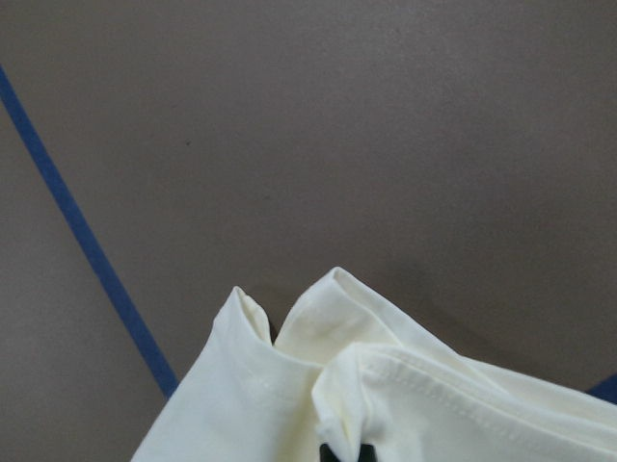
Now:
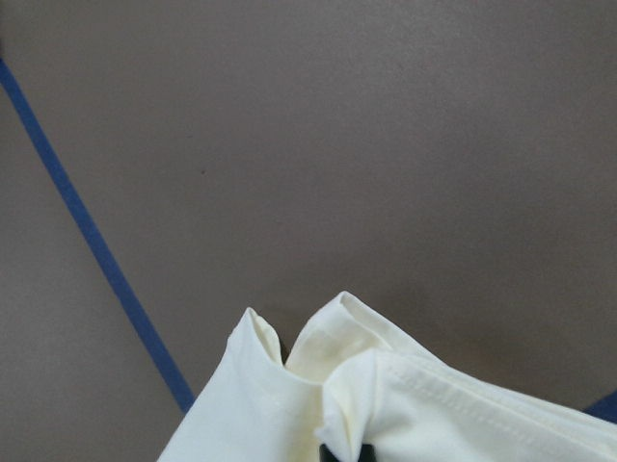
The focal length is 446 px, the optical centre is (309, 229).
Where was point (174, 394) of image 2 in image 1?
[156, 376]
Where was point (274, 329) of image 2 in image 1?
[262, 308]
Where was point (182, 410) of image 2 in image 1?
[165, 394]
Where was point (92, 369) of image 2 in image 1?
[69, 351]
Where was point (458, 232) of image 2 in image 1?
[457, 205]
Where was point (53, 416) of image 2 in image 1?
[28, 401]
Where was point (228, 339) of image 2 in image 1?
[215, 319]
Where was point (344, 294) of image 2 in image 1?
[337, 269]
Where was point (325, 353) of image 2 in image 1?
[316, 331]
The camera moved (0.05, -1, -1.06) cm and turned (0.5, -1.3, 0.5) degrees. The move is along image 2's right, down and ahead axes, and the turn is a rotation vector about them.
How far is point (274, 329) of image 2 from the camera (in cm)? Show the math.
Same point in image 1: (262, 308)
Lens distortion: small
Corrected for the turn = (262, 308) rotated by (-0.5, 1.3, -0.5) degrees = (273, 312)
Parallax in y = 312 - 329 = -17 px
Pixels from centre = 312 - 229 = 83 px
Depth = (focal length * move down - pixels from centre * move ahead) / parallax = (446 * (-1) - 83 * (-1.06)) / (-17) = (-446 - (-87.98)) / (-17) = -358.02 / (-17) = 21.1 cm
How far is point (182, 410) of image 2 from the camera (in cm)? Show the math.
Same point in image 1: (165, 394)
Lens distortion: small
Corrected for the turn = (165, 394) rotated by (-0.5, 1.3, -0.5) degrees = (177, 398)
Parallax in y = 398 - 410 = -12 px
Pixels from centre = 398 - 229 = 169 px
Depth = (focal length * move down - pixels from centre * move ahead) / parallax = (446 * (-1) - 169 * (-1.06)) / (-12) = (-446 - (-179.14)) / (-12) = -266.86 / (-12) = 22.2 cm
